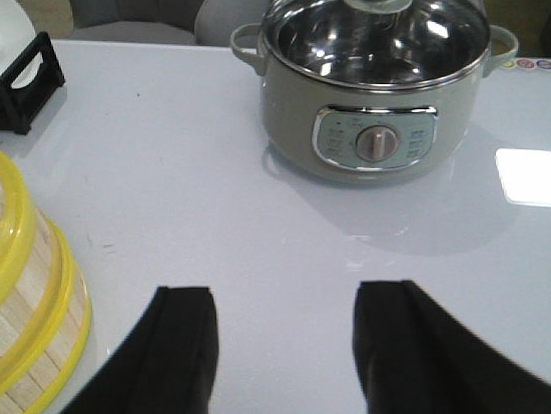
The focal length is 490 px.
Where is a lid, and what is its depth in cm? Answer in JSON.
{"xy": [442, 37], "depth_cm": 50.9}
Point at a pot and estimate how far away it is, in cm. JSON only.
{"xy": [382, 97], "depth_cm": 45.7}
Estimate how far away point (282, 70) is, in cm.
49.2
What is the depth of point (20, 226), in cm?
33.8
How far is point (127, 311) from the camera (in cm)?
45.3
